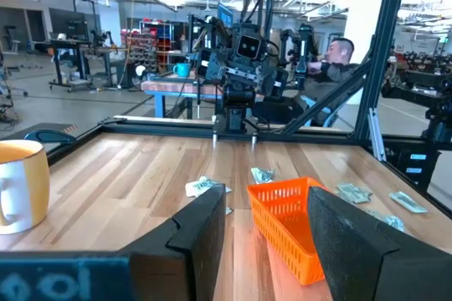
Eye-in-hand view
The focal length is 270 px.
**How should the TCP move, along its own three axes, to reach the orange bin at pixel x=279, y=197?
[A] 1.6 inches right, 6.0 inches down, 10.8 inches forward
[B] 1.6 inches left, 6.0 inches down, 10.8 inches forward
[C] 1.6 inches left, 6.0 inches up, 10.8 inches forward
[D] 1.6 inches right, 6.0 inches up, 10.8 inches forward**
A

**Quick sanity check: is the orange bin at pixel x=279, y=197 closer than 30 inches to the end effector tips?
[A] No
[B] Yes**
B

